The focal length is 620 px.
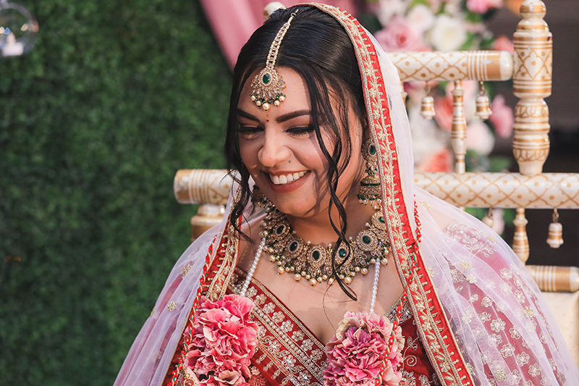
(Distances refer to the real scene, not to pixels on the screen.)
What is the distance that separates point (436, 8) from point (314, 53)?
1664 mm

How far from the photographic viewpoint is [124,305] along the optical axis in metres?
3.07

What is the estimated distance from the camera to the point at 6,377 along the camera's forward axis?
2.95 meters

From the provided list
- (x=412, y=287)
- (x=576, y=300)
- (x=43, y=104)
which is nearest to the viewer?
(x=412, y=287)

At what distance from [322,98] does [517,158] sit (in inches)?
33.3

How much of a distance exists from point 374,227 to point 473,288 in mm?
260

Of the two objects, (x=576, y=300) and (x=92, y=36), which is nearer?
(x=576, y=300)

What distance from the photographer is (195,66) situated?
3.08 metres

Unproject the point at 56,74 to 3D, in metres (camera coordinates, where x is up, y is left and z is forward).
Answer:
(0.53, 1.05, 2.79)

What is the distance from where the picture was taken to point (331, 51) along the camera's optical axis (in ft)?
4.33

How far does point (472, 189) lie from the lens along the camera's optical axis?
1.86 metres

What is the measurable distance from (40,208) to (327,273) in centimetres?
188

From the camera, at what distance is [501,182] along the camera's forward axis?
185 centimetres

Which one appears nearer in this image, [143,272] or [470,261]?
[470,261]

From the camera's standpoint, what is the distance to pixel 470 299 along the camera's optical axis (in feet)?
4.55

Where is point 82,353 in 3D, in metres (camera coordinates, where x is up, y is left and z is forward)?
(-0.78, 1.01, 3.04)

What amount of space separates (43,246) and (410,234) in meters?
2.11

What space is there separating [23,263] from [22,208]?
0.89 ft

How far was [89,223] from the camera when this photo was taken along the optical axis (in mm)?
2973

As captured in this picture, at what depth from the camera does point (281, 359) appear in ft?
4.71

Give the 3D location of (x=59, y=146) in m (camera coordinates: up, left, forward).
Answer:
(0.21, 1.06, 2.88)

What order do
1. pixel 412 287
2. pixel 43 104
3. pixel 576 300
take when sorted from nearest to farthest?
1. pixel 412 287
2. pixel 576 300
3. pixel 43 104

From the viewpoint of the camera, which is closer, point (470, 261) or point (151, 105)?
point (470, 261)
